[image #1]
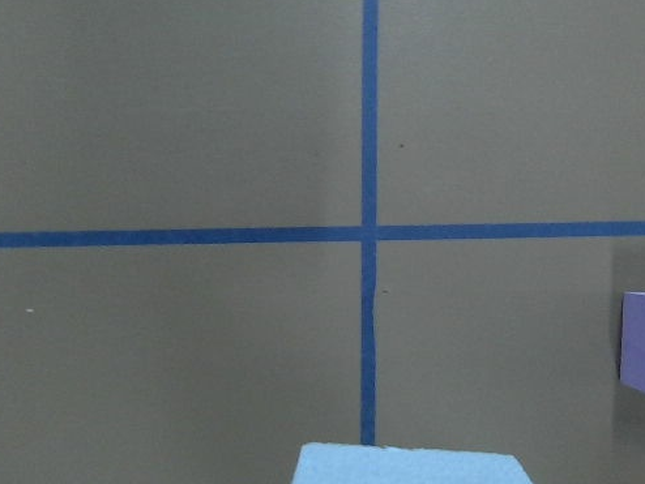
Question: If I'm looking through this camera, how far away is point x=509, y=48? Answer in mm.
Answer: 388 mm, roughly.

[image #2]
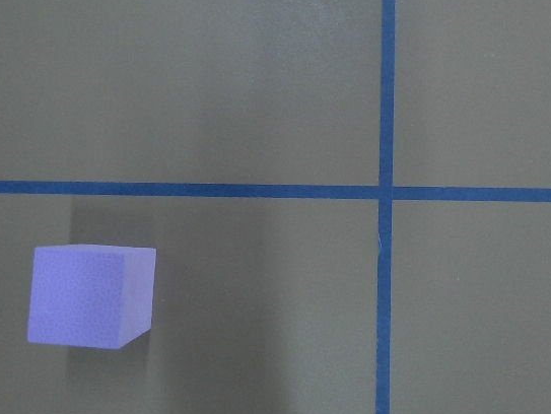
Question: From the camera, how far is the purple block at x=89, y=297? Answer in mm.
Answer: 300 mm or so.

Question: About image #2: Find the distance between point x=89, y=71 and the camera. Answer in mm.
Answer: 365 mm, roughly.

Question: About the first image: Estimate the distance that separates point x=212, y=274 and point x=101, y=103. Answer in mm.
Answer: 127 mm

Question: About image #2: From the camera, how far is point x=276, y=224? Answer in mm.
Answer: Depth: 354 mm.

